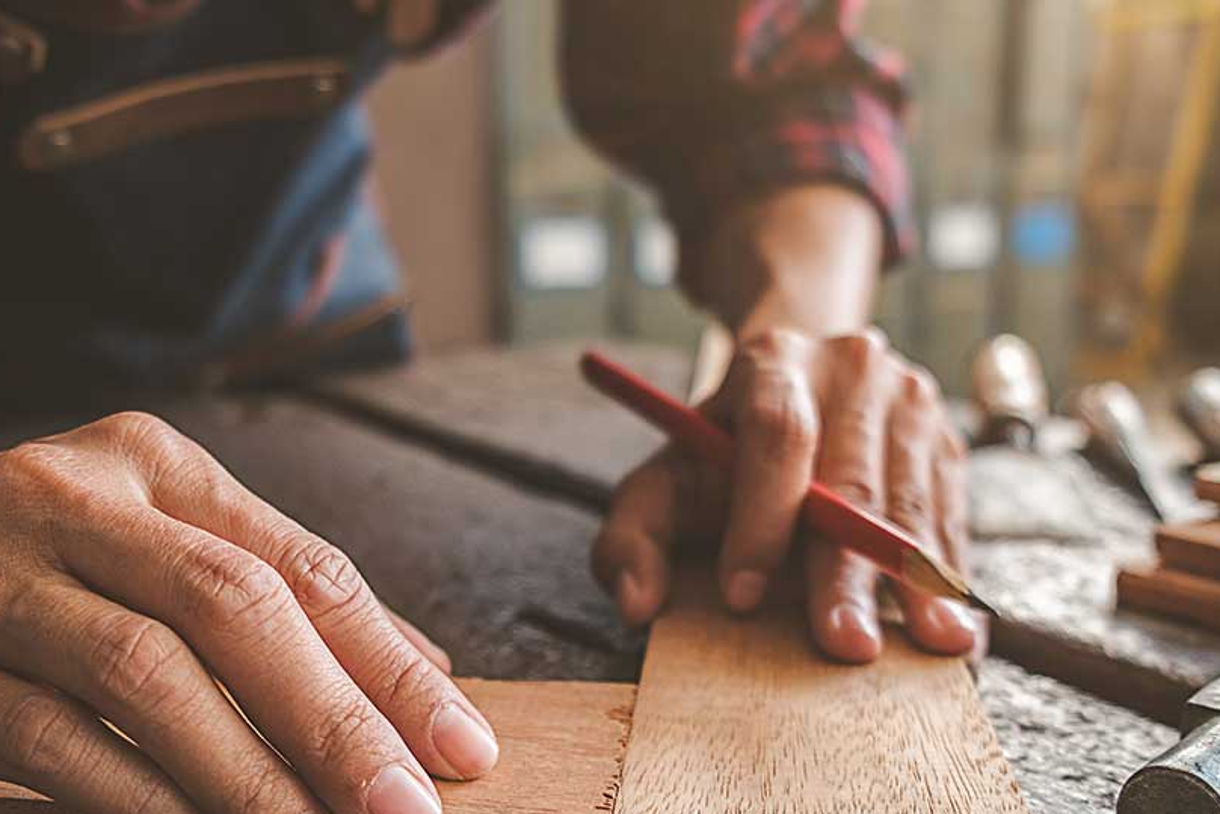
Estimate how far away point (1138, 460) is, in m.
0.69
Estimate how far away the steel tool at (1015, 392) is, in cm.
72.4
